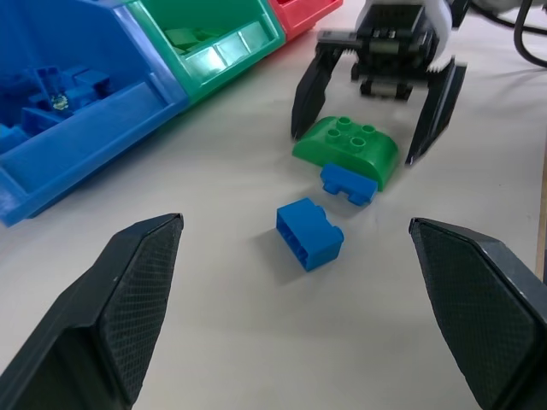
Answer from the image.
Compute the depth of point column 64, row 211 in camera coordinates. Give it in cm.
18.9 cm.
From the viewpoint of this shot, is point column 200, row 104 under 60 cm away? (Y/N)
Y.
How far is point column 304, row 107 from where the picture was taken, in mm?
235 mm.
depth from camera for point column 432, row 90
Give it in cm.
21.4 cm.
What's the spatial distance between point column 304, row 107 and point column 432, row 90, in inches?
3.3 in.
